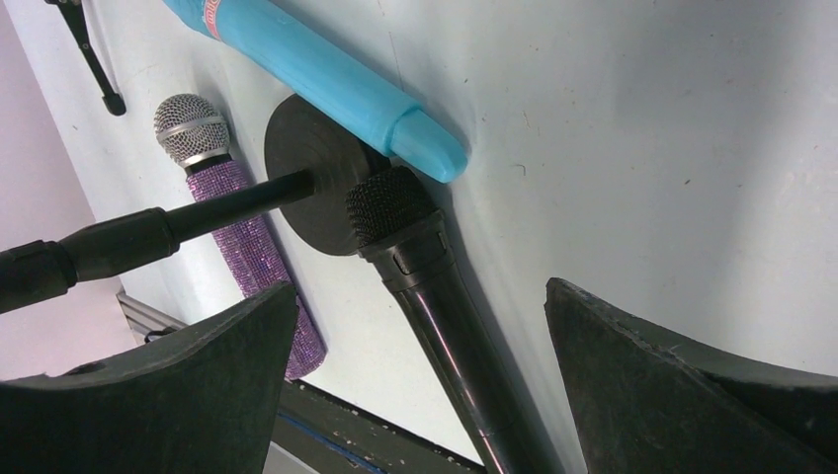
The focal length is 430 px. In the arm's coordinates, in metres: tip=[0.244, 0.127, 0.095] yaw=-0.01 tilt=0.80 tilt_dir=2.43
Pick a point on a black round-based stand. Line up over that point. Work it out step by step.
Black round-based stand: at (309, 143)
Going straight down, the gripper lands at: (525, 222)
Gap right in the image: about -0.134 m
Gap up in the image: about 0.027 m
Image right, in the arm's axes = (cos(yaw), sin(yaw)) = (cos(-0.01), sin(-0.01)) = (1.000, -0.010)
Image up, in the arm's axes = (-sin(yaw), cos(yaw)) = (0.010, 1.000)
Move = gap right * image right + gap up * image up = -0.134 * (1.000, -0.010) + 0.027 * (0.010, 1.000) = (-0.134, 0.028) m
Goal = tip + move = (0.244, 0.127) + (-0.134, 0.028) = (0.110, 0.155) m
Distance to move = sqrt((-0.134)^2 + 0.028^2) = 0.137 m
Lined up before the move (within 0.02 m)? 0.137 >= 0.02, so no
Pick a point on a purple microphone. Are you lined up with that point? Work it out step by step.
Purple microphone: at (190, 125)
Going straight down, the gripper lands at: (525, 222)
Gap right in the image: about -0.248 m
Gap up in the image: about 0.030 m
Image right, in the arm's axes = (cos(yaw), sin(yaw)) = (cos(-0.01), sin(-0.01)) = (1.000, -0.010)
Image up, in the arm's axes = (-sin(yaw), cos(yaw)) = (0.010, 1.000)
Move = gap right * image right + gap up * image up = -0.248 * (1.000, -0.010) + 0.030 * (0.010, 1.000) = (-0.248, 0.032) m
Goal = tip + move = (0.244, 0.127) + (-0.248, 0.032) = (-0.004, 0.159) m
Distance to move = sqrt((-0.248)^2 + 0.032^2) = 0.250 m
Lined up (within 0.02 m)? 0.250 >= 0.02, so no
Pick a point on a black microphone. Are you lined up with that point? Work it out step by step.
Black microphone: at (396, 216)
Going straight down, the gripper lands at: (525, 222)
Gap right in the image: about -0.050 m
Gap up in the image: about 0.002 m
Image right, in the arm's axes = (cos(yaw), sin(yaw)) = (cos(-0.01), sin(-0.01)) = (1.000, -0.010)
Image up, in the arm's axes = (-sin(yaw), cos(yaw)) = (0.010, 1.000)
Move = gap right * image right + gap up * image up = -0.050 * (1.000, -0.010) + 0.002 * (0.010, 1.000) = (-0.050, 0.003) m
Goal = tip + move = (0.244, 0.127) + (-0.050, 0.003) = (0.194, 0.130) m
Distance to move = sqrt((-0.050)^2 + 0.003^2) = 0.050 m
Lined up (within 0.02 m)? 0.050 >= 0.02, so no
